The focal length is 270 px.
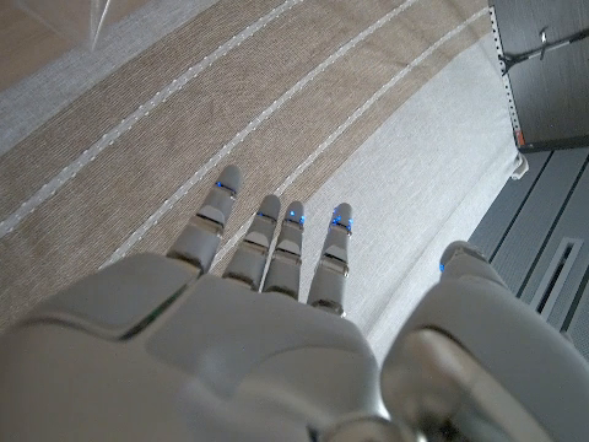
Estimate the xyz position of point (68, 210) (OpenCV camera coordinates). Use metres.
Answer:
(-0.290, -0.012, 0.355)

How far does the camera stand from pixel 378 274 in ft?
2.02

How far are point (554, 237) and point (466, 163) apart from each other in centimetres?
105.5

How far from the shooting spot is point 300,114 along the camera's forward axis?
49.7cm

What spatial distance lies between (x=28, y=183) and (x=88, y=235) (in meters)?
0.08

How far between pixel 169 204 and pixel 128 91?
148 mm

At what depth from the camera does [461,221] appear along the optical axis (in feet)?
2.44

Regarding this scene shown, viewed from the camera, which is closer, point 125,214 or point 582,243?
point 125,214

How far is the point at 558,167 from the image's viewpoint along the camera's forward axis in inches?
61.48

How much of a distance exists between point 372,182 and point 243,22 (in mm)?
360

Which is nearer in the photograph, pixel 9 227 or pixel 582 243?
pixel 9 227

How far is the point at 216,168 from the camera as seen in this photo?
0.44m

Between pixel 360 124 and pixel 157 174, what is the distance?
390mm

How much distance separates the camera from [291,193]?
49.9cm

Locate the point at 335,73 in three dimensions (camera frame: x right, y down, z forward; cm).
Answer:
(8.0, -26.2, 52.7)

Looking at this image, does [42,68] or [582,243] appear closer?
[42,68]

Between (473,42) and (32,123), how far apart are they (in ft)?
2.99

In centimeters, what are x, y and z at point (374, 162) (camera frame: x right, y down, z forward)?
(17.4, -11.6, 58.6)

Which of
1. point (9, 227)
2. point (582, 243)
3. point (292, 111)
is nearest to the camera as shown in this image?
point (9, 227)

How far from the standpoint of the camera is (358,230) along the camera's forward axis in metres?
0.58

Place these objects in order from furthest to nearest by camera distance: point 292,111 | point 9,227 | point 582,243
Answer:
point 582,243
point 292,111
point 9,227

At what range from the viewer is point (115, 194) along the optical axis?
377mm

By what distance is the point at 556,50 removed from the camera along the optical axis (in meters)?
1.31
